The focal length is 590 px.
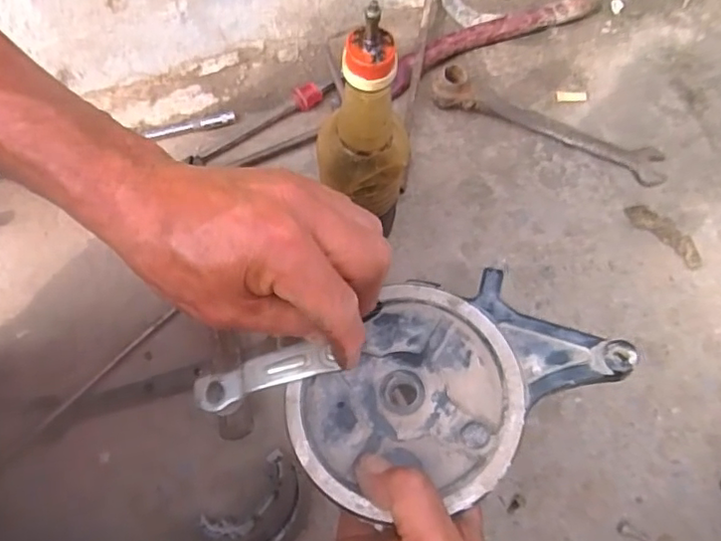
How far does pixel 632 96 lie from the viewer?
0.696 m

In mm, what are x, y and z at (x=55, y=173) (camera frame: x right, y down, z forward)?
(-136, -43, 262)

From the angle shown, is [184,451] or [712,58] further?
[712,58]

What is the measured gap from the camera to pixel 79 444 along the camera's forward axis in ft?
1.829

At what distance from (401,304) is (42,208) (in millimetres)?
488

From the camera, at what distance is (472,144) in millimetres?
669

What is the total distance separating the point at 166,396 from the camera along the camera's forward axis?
1.875 feet

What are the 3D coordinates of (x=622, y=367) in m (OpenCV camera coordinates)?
(0.134, 0.050, 0.301)

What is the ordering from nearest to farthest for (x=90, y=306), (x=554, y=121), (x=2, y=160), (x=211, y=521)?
1. (x=2, y=160)
2. (x=211, y=521)
3. (x=90, y=306)
4. (x=554, y=121)

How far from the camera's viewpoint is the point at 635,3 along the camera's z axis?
73.6 cm

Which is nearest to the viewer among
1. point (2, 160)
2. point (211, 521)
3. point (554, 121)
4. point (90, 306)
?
point (2, 160)

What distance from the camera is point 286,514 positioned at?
0.520 m

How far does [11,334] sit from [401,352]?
459mm

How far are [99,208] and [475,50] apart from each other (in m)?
0.555

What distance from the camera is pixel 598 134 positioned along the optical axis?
683mm

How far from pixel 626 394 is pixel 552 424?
8.0 cm

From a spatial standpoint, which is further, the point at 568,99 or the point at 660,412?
the point at 568,99

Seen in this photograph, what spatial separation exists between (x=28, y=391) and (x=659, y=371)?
629 mm

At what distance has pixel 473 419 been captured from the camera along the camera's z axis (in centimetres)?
30.5

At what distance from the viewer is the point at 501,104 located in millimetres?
671

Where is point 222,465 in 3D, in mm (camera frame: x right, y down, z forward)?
(-129, 183, 550)

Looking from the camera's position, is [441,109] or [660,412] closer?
[660,412]

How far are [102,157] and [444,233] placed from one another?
16.98 inches
